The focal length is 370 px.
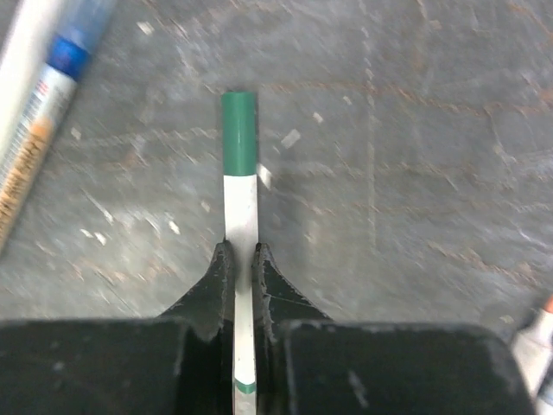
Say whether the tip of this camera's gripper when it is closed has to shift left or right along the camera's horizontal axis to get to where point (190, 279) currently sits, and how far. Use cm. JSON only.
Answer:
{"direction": "left", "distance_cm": 2.4}

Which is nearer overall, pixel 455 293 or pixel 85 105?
pixel 85 105

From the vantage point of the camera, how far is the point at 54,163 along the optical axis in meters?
0.143

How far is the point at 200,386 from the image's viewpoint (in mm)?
46

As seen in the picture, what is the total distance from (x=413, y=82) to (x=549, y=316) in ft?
0.375

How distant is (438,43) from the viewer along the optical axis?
14.2 cm

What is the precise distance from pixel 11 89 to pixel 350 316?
15.9cm

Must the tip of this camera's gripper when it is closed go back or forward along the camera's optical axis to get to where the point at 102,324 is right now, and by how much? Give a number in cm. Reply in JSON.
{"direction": "back", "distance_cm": 11.6}

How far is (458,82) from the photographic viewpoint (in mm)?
146

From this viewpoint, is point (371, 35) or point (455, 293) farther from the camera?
point (455, 293)

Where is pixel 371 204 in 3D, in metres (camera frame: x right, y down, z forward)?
(0.038, -0.001, 0.153)

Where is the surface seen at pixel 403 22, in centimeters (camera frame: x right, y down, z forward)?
(4.6, -6.8, 14.0)

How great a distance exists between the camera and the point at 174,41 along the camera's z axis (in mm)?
136

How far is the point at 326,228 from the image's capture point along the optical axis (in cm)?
15.4

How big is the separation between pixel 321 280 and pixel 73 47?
129mm

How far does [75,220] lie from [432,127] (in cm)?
14.7

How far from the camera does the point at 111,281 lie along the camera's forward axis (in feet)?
0.504

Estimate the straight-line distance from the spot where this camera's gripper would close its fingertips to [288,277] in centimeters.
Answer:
2.2

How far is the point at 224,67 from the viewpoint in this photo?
13.9 cm

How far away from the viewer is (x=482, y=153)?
0.152 metres

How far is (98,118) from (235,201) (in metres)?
0.063

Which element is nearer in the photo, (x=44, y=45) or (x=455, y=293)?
(x=44, y=45)

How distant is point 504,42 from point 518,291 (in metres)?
0.101

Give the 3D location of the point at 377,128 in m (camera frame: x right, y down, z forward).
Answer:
(0.039, -0.031, 0.147)

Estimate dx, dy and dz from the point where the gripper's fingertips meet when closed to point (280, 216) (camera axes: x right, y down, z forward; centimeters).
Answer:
(1.4, -1.4, 0.3)
